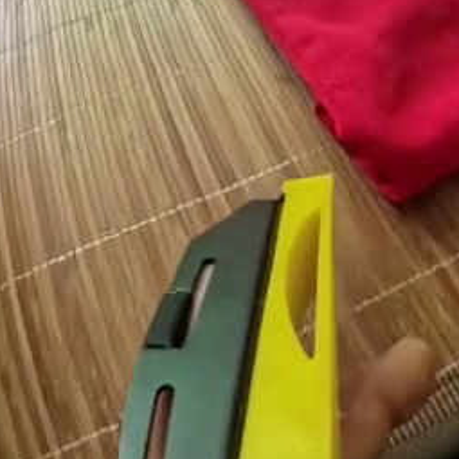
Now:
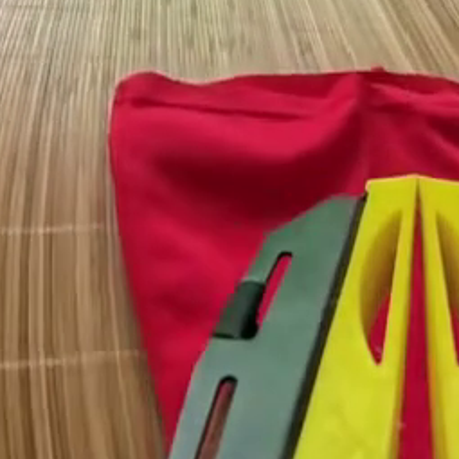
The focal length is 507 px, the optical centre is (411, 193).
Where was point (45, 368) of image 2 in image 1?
[177, 84]
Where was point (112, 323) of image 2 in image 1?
[228, 38]
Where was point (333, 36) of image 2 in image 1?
out of view
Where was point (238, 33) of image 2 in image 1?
out of view
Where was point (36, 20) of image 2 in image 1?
out of view
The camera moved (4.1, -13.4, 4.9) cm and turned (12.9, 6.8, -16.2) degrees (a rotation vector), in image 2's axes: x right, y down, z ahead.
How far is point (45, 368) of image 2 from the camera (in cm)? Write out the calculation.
In image 1: (177, 84)
Lens distortion: too large to triangulate
Estimated depth ≈ 21.7 cm
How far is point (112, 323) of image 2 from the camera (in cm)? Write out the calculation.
In image 1: (228, 38)
Lens distortion: too large to triangulate
Estimated depth ≈ 24.8 cm
